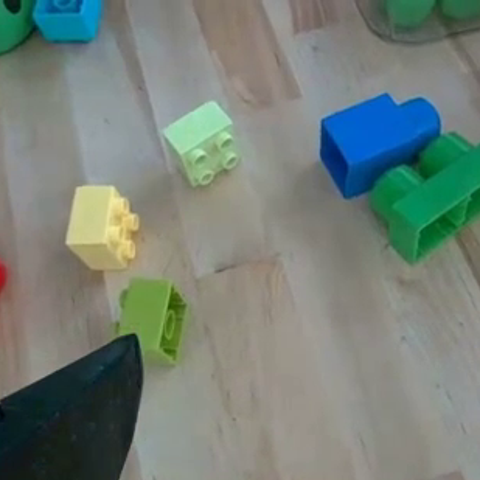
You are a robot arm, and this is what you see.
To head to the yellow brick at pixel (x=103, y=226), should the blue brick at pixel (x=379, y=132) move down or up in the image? down
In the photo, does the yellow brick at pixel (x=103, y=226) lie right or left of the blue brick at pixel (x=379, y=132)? left
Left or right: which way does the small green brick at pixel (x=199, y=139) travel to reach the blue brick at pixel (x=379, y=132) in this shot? right
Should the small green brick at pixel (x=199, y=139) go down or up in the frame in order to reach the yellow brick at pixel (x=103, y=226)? down
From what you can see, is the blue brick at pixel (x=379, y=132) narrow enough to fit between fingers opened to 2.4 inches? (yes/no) yes
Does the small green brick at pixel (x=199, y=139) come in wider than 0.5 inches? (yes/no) yes
